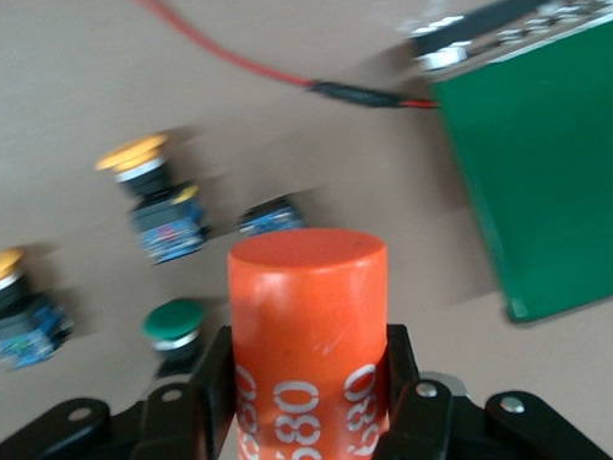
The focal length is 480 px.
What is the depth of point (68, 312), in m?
0.352
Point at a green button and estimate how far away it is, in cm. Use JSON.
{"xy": [177, 318], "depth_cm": 32.8}
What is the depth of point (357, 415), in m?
0.126
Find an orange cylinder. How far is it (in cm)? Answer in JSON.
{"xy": [308, 287], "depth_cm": 11.6}
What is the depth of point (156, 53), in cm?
29.4
